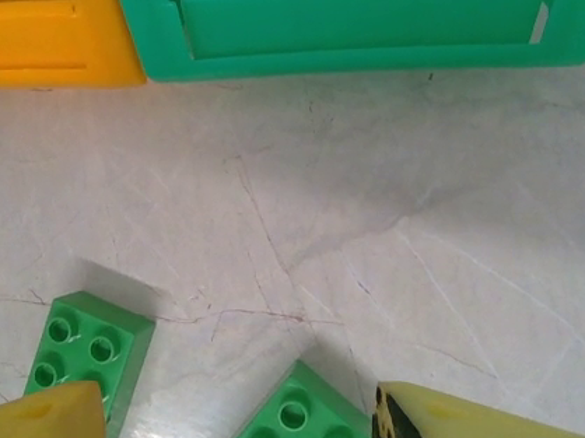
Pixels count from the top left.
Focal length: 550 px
1. How far left or right should I steer the arm to line up with the green bin seen at [347, 13]? (in centimetres) Tell me briefly.
2.9 cm right, approximately.
2. How far from the camera would you say the green bin seen at [347, 13] is? (in centimetres) Answer in a sentence.
It's roughly 14.1 cm from the lens.
3. As the gripper's camera sees it, which way, up or down, to aim at the green bin seen at [347, 13]? Answer in a sentence.
That's a move up.
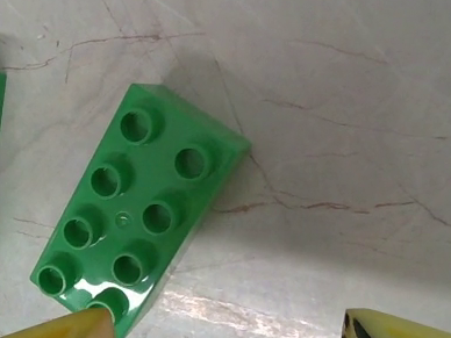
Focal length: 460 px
4. How far left or right should I steer the arm to line up with the tilted brick seen at [142, 208]? (in centimetres) Tell me briefly.
2.1 cm left, approximately.
5. How far from the camera would you say the tilted brick seen at [142, 208] is? (in centimetres) Answer in a sentence.
It's roughly 11.4 cm from the lens.
6. As the gripper's camera sees it, which way, up or down, to aim at the tilted brick seen at [142, 208]? Answer in a sentence.
That's a move up.
